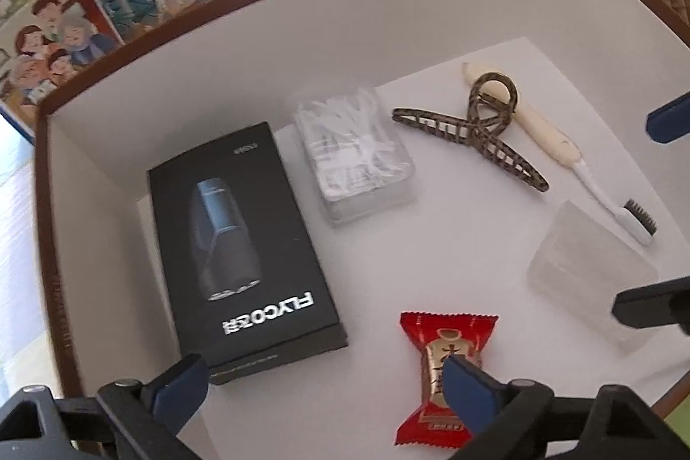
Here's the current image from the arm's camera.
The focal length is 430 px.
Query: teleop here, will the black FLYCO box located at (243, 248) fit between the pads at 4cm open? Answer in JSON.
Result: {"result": false}
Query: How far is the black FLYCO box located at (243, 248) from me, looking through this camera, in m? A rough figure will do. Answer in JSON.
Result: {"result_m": 0.21}
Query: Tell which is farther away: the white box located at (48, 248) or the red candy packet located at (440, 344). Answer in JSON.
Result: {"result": "red candy packet"}
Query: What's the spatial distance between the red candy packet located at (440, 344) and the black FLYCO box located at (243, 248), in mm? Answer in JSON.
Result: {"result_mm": 109}
